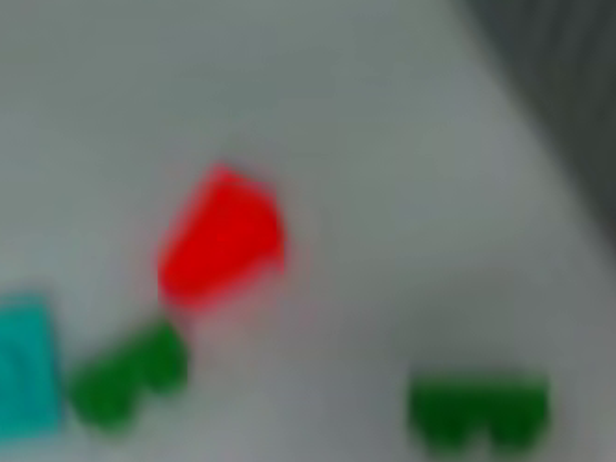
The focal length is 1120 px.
End to end, the red block spans about 3.6 cm.
From the image, the width of the red block is estimated at 2.4 cm.
The z-distance from the camera to the red block is 28.5 cm.
